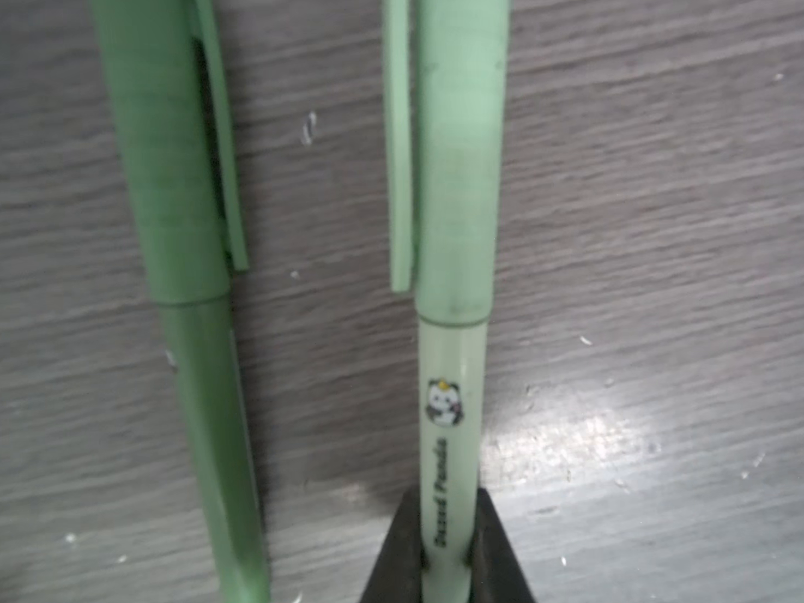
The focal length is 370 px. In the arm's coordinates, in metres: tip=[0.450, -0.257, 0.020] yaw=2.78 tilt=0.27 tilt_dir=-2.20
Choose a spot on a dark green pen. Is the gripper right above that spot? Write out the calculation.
Dark green pen: at (206, 399)
Spot straight below the gripper: (439, 515)
Gap right in the image ≈ -0.049 m
Gap up in the image ≈ 0.035 m
Image right, in the arm's axes = (cos(yaw), sin(yaw)) = (cos(2.78), sin(2.78)) = (-0.935, 0.354)
Image up, in the arm's axes = (-sin(yaw), cos(yaw)) = (-0.354, -0.935)
Move = gap right × image right + gap up × image up = -0.049 × (-0.935, 0.354) + 0.035 × (-0.354, -0.935) = (0.033, -0.050) m
Goal = tip + move = (0.450, -0.257) + (0.033, -0.050) = (0.483, -0.307) m
Distance to move = √(0.033² + (-0.050)²) = 0.060 m
Lined up (within 0.02 m)? 0.060 ≥ 0.02, so no
